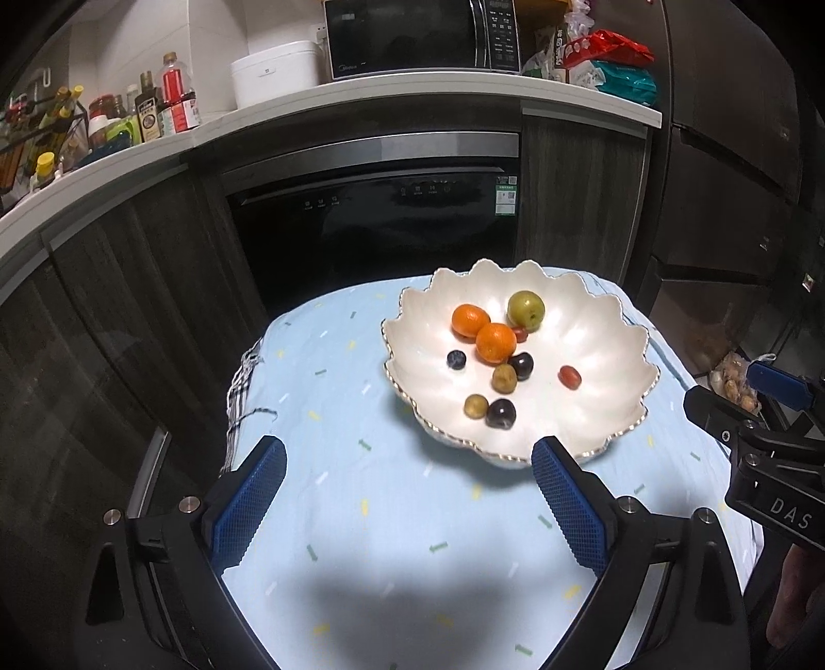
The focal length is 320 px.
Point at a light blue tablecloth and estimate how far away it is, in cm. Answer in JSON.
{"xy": [360, 505], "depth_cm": 24.6}
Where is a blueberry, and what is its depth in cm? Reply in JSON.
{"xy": [455, 359], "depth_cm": 34.2}
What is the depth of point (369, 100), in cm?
41.9
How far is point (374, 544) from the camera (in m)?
0.219
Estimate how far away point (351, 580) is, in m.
0.196
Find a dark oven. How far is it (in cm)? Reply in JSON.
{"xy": [376, 227], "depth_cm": 59.7}
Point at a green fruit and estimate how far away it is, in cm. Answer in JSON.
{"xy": [525, 307], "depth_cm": 35.6}
